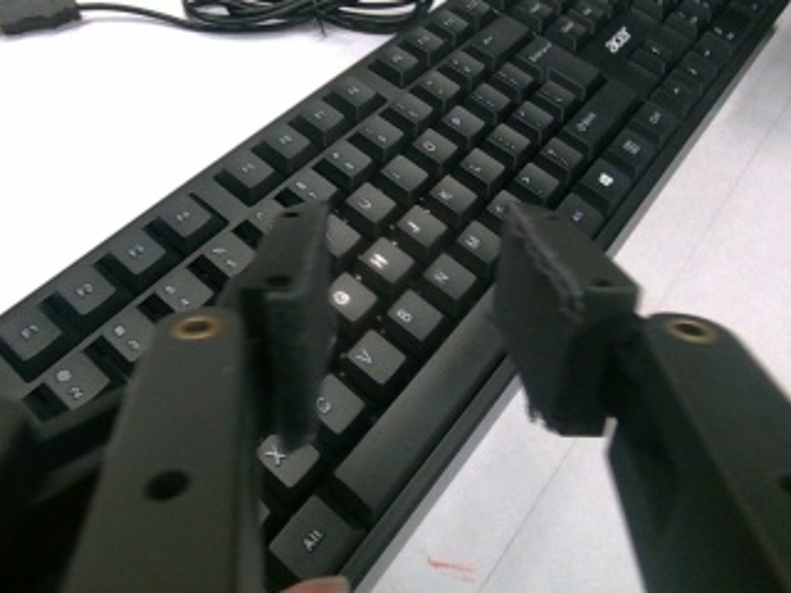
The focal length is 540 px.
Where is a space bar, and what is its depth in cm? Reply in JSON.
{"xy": [376, 470], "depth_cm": 14.5}
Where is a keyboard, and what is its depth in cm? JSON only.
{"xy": [537, 102], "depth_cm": 22.3}
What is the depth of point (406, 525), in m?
0.154
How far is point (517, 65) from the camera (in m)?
0.233
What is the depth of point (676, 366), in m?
0.069
